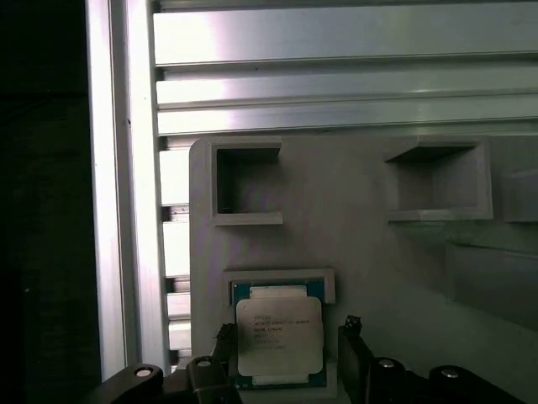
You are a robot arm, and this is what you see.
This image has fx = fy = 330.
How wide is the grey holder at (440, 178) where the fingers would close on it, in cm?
around 5.0 cm
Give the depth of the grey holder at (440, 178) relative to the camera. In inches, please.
around 7.0 in
